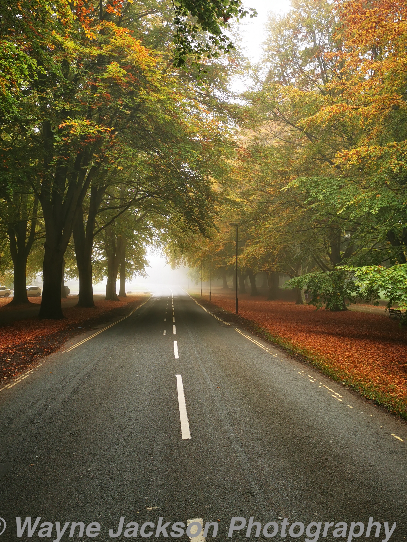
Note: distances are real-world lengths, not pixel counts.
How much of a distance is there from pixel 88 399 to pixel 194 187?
1266 cm

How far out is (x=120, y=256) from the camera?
108 ft

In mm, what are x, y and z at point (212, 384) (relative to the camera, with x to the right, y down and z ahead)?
(195, 2560, 6861)

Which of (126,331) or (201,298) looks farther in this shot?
(201,298)

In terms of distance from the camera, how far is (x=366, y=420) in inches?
215

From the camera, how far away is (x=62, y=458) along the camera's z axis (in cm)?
404

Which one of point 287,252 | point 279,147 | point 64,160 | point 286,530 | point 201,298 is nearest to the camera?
point 286,530

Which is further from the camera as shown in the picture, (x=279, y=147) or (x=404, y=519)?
(x=279, y=147)

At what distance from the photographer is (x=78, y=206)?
16226 mm

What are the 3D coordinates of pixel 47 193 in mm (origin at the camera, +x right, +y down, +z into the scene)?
(-8118, -4070, 14753)

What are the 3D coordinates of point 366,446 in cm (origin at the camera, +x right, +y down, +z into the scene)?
(239, 257, 461)

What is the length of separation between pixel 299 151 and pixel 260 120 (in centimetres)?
368

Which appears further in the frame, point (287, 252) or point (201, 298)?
point (201, 298)

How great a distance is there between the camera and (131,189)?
842 inches

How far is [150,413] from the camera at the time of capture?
17.6 ft

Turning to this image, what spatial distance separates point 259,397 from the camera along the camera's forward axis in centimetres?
621

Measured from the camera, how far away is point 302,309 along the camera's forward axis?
2580 centimetres

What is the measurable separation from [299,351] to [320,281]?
3869 mm

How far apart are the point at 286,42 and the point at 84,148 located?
1418cm

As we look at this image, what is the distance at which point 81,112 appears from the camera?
40.0 feet

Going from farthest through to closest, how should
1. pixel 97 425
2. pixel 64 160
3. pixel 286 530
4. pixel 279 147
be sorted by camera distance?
pixel 279 147 → pixel 64 160 → pixel 97 425 → pixel 286 530

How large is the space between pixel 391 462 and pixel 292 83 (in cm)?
2074

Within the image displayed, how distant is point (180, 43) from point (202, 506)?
7059mm
